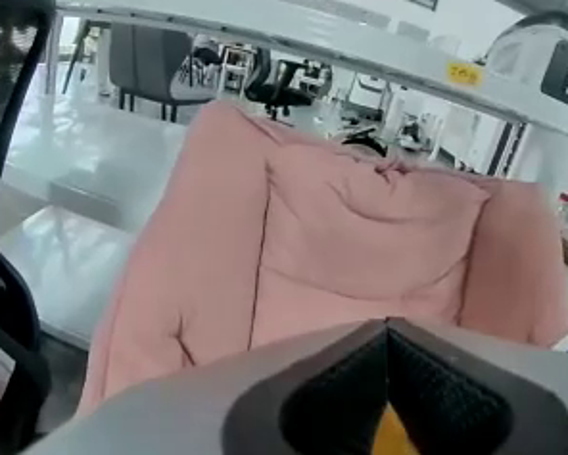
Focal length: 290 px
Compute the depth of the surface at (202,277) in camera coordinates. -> 36.5 cm
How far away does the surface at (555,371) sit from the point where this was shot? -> 5.7 cm
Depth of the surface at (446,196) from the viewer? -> 41.9 cm
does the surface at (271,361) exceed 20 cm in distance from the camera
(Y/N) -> N
